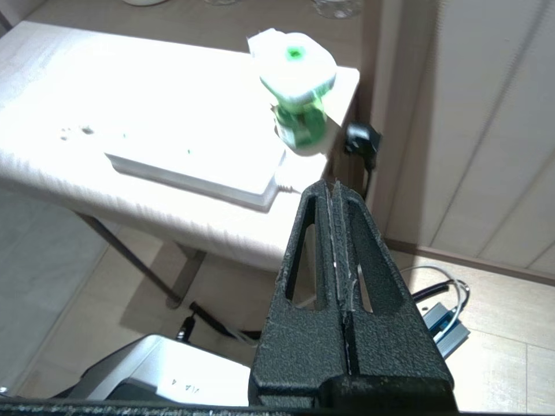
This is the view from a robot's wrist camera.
**Question:** At what distance from the camera does the point at (113, 26) appear?
**Answer:** 501 millimetres

**Question:** At what distance from the camera does the point at (67, 177) appear?
**Answer:** 380 millimetres

**Question:** At what distance from the camera does the point at (417, 268) appear?
**Answer:** 1047 millimetres

**Question:** At what distance from the camera does the point at (47, 24) appear?
**Answer:** 524 millimetres

**Question:** At what distance from the camera does the point at (482, 389) appear?
**Answer:** 863 millimetres

**Question:** At what distance from the camera does the point at (193, 115) appear?
**Answer:** 392 millimetres

**Question:** Could you estimate how far the point at (232, 286) is from the camera?
**Answer:** 1091 millimetres

**Question:** Judging from the image, how far is the point at (193, 115) from the point at (113, 26)?
**Answer:** 220 millimetres

